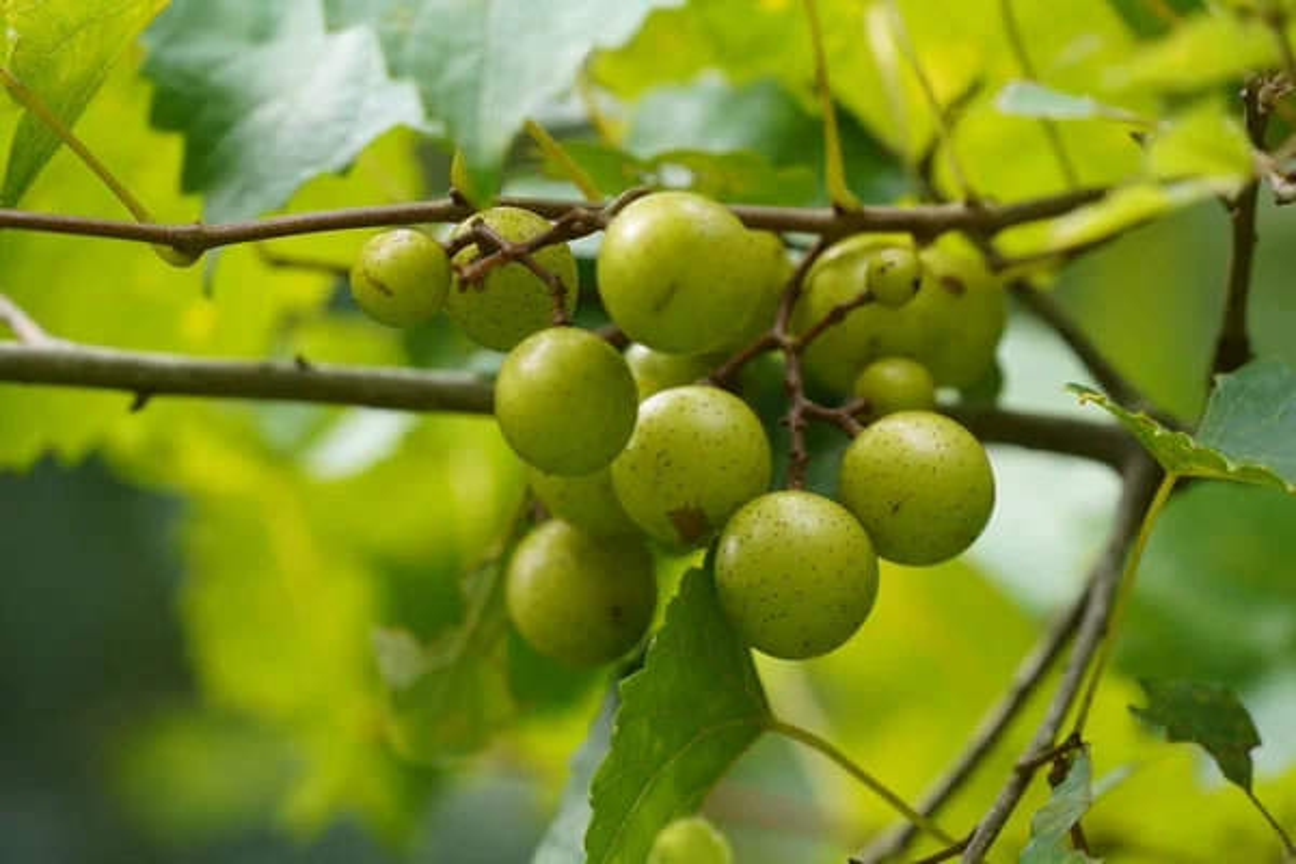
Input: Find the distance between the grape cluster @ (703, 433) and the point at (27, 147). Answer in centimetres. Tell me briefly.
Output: Approximately 10.1 cm.
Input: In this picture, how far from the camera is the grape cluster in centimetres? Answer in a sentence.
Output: The depth is 31.2 cm.
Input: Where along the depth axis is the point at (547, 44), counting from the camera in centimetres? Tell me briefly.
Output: Somewhere near 28.7 cm.
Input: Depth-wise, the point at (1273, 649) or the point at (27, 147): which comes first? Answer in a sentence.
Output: The nearer one is the point at (27, 147).
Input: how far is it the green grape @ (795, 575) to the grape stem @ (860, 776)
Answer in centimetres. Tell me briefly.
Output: approx 4.4 cm
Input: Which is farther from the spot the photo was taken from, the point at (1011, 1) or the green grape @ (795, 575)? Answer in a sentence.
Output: The more distant is the point at (1011, 1).
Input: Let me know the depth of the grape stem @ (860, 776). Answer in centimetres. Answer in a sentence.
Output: The grape stem @ (860, 776) sits about 33.3 cm away.
